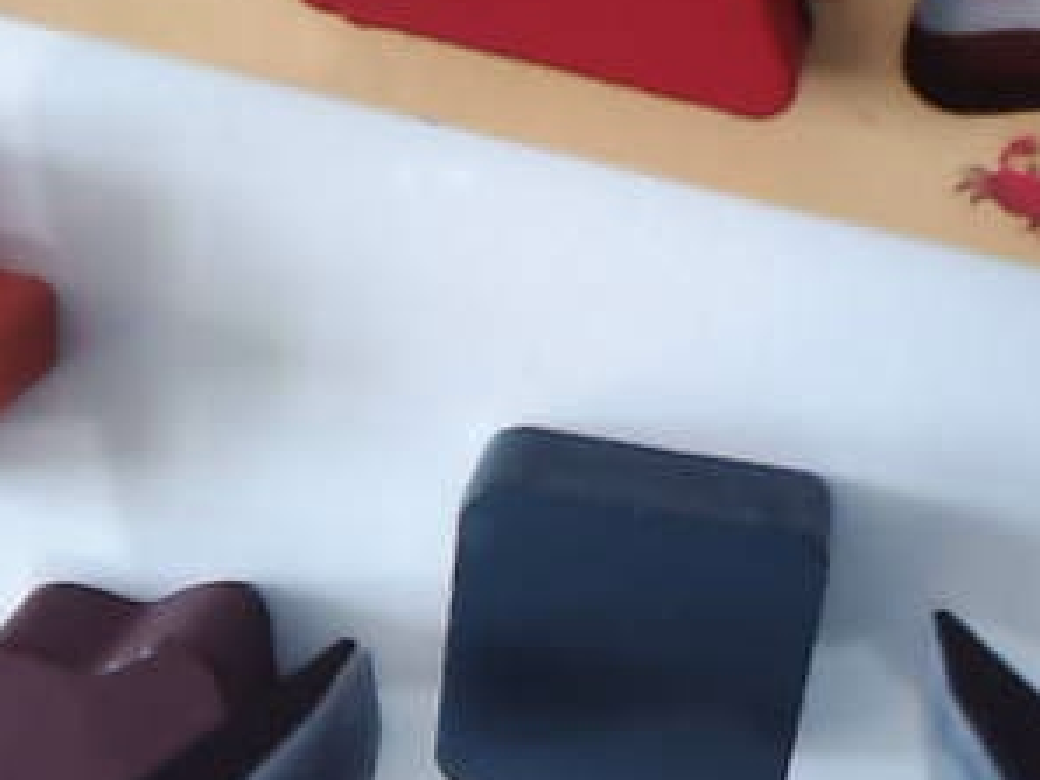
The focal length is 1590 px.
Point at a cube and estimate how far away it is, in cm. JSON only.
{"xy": [635, 585], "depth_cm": 13.5}
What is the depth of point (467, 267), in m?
0.14
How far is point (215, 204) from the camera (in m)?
0.13
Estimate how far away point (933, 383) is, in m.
0.14
